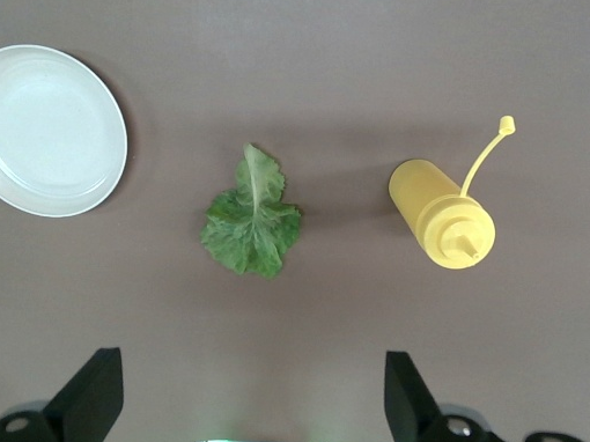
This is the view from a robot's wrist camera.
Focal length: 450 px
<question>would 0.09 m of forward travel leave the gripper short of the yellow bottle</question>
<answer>yes</answer>
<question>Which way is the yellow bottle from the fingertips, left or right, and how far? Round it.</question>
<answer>About 0.15 m right.</answer>
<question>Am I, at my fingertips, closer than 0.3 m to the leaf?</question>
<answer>no</answer>
